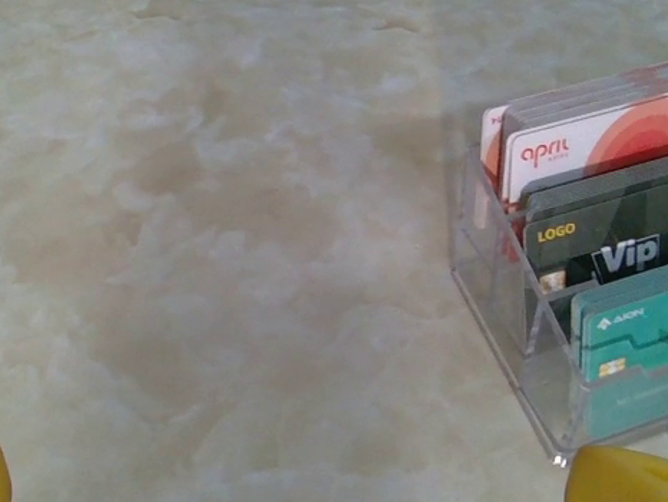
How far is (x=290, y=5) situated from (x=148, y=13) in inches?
3.77

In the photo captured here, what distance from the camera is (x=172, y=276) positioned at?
265 mm

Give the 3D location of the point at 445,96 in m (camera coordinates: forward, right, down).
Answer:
(0.338, 0.064, -0.090)

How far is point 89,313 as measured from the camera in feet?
0.83

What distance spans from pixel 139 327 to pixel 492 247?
15.6 cm

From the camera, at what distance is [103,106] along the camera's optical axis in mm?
324

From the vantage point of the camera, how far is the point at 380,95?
33.6 cm

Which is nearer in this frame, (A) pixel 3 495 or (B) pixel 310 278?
(A) pixel 3 495

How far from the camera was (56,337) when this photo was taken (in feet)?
0.80

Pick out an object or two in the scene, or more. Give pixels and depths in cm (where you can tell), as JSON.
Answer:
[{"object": "credit cards", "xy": [621, 231], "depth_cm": 22.4}, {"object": "clear tray", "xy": [499, 304]}, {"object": "red-and-white card", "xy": [614, 131], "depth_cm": 22.4}]

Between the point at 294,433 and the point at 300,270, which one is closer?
the point at 294,433

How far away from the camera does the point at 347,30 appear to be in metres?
0.37

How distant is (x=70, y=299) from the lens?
0.839 ft

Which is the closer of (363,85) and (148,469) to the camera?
(148,469)

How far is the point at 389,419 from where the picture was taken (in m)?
0.23

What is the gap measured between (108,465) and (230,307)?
8.4 cm

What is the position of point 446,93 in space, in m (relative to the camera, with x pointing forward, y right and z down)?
(0.339, 0.065, -0.092)

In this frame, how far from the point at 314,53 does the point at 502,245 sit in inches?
7.65
